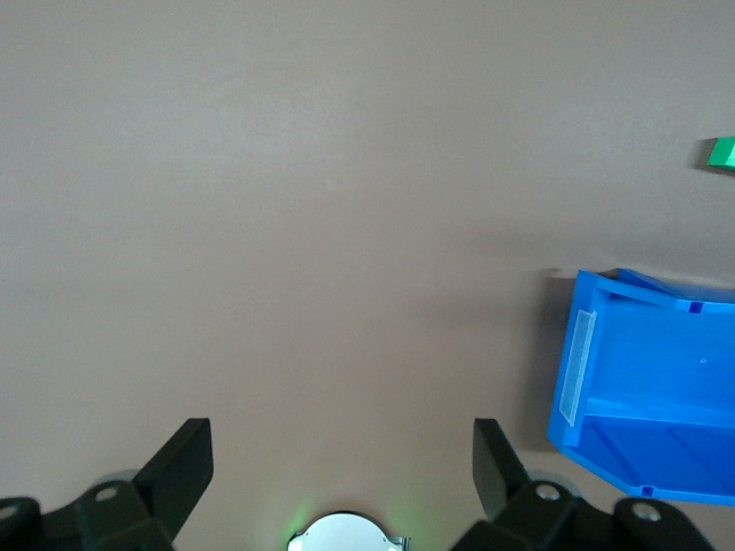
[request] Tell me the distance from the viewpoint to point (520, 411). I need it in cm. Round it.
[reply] 66 centimeters
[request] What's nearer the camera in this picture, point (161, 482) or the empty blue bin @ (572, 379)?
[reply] Point (161, 482)
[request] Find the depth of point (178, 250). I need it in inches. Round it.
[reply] 25 inches
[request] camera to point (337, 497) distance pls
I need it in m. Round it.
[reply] 0.71 meters
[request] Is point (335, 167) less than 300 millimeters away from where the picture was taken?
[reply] No
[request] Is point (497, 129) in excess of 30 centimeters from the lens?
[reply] Yes
